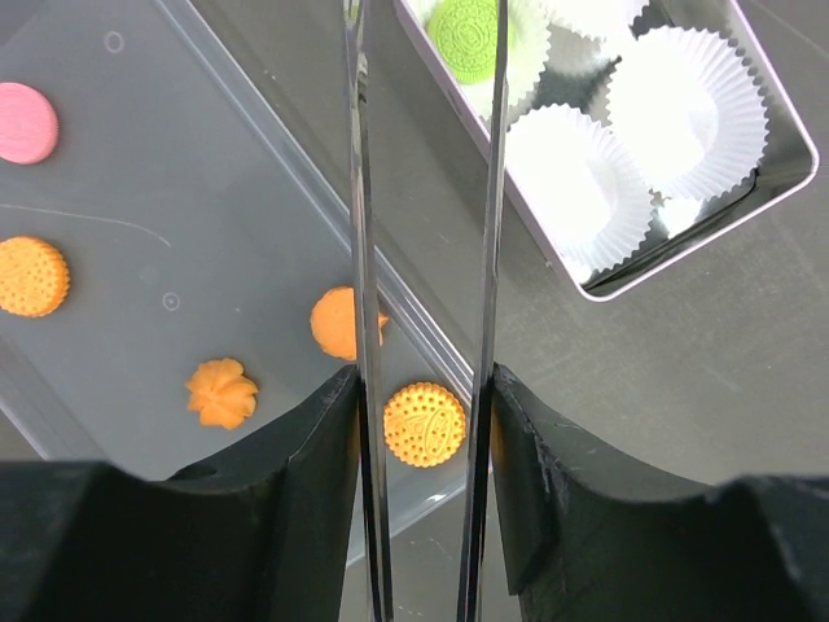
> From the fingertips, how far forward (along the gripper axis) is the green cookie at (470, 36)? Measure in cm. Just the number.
18.3
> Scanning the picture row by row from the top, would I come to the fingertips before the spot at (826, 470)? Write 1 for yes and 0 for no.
1
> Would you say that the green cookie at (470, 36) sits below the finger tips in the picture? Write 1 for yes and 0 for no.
0
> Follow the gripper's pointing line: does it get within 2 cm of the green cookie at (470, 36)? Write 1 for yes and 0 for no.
0
